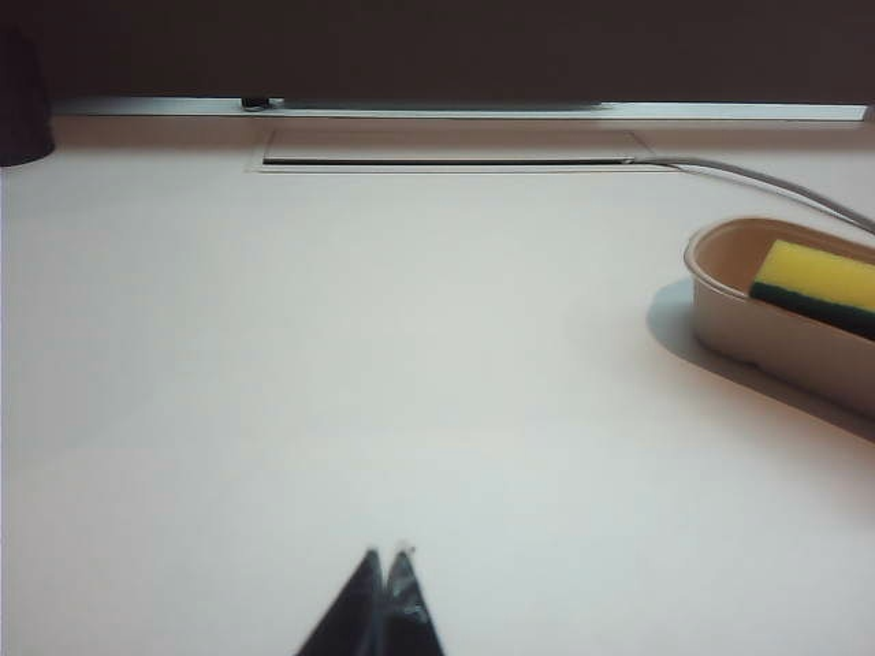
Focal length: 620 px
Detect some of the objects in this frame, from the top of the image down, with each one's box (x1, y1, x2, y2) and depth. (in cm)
black cylindrical object: [0, 26, 55, 167]; 54.6 cm
gray cable: [628, 157, 875, 234]; 51.8 cm
beige oval container: [685, 219, 875, 417]; 38.3 cm
yellow green sponge: [749, 241, 875, 340]; 29.9 cm

